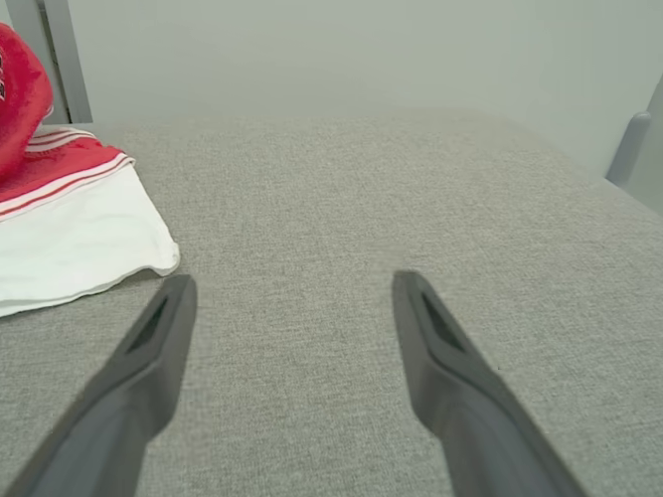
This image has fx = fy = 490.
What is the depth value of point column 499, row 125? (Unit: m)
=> 0.502 m
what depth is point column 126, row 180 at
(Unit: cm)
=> 31.2 cm
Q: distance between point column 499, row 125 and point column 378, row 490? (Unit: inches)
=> 16.0 in
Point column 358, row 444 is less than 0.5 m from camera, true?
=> yes
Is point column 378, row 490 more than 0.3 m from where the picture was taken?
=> no
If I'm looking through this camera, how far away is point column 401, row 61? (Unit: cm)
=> 78.4 cm
